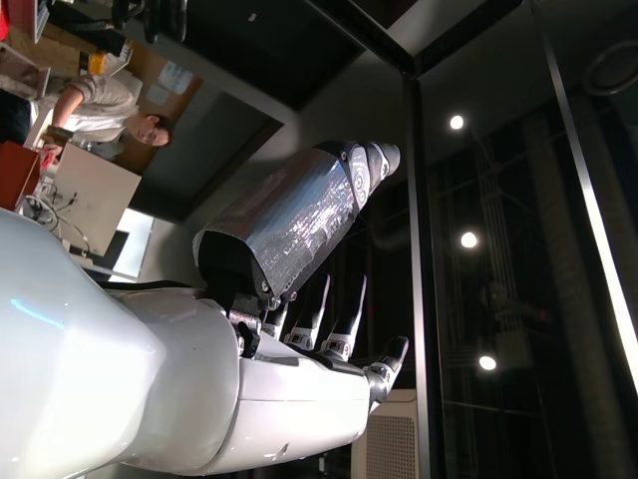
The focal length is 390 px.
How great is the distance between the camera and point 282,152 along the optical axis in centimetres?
443.7

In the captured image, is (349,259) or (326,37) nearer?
(326,37)

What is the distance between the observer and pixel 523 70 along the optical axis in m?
3.23

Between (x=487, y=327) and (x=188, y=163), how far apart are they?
12.715ft

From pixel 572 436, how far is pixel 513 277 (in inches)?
47.45

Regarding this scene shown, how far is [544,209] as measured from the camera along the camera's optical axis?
3.24m

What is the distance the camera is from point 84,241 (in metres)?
1.88

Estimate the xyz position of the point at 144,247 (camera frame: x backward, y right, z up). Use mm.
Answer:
(-5423, -2494, -86)

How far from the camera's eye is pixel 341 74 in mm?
3565

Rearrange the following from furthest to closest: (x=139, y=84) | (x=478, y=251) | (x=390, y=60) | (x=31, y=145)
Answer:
(x=139, y=84)
(x=478, y=251)
(x=31, y=145)
(x=390, y=60)

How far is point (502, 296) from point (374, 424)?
1505 mm

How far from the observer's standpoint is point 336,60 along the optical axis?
349.5 cm

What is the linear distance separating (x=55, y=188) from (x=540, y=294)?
3313mm

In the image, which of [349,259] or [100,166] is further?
[349,259]

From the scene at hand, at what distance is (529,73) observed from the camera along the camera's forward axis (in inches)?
127.87

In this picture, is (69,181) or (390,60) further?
(69,181)

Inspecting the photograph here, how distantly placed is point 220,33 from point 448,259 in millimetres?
2925

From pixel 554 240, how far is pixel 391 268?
1.61 m

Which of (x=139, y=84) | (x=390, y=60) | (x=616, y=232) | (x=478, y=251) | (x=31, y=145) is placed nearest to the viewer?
(x=390, y=60)

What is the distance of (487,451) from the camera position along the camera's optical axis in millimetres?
3041

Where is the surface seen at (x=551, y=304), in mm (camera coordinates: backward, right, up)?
(-2995, 1774, -488)

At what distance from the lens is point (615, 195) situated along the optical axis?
2903 mm

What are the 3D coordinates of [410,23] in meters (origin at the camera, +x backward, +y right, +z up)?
(-2.785, 0.630, 1.572)
